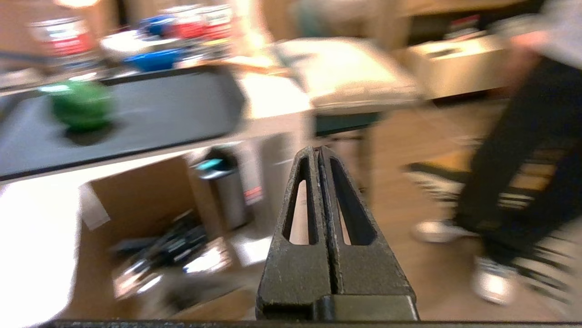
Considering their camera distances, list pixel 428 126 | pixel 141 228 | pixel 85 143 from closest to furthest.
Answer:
pixel 85 143, pixel 141 228, pixel 428 126

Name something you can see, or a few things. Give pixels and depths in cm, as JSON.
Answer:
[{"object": "small bin", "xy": [223, 191], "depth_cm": 115.1}]

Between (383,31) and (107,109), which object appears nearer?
(107,109)

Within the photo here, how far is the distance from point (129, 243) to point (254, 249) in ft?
1.557

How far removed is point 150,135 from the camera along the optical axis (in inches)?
17.00

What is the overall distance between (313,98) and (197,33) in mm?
331

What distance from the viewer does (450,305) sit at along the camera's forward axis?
1.008 m

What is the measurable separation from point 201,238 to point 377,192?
842 millimetres

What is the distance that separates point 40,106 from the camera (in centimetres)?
53.5

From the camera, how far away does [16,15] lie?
560 mm

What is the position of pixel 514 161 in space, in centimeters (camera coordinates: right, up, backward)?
(66.0, 0.6, -86.1)

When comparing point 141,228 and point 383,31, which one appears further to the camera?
point 383,31

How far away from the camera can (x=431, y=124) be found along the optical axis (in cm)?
186.3

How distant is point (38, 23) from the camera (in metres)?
0.531

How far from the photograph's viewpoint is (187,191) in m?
1.154

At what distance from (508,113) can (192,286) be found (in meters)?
1.050

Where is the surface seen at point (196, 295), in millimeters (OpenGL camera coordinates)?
(-280, -386, -856)

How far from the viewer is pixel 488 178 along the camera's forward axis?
94.1 cm
